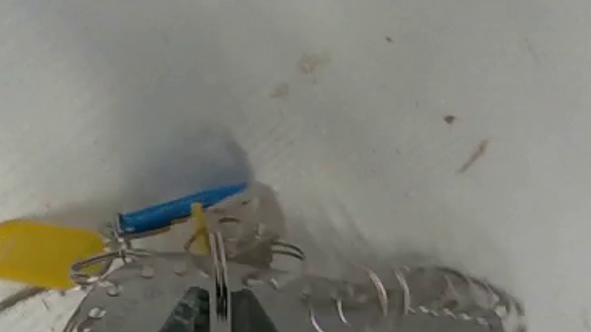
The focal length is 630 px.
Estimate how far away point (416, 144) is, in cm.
21.8
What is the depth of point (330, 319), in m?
0.221
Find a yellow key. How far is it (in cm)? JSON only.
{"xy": [20, 252], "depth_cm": 21.0}
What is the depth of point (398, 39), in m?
0.210
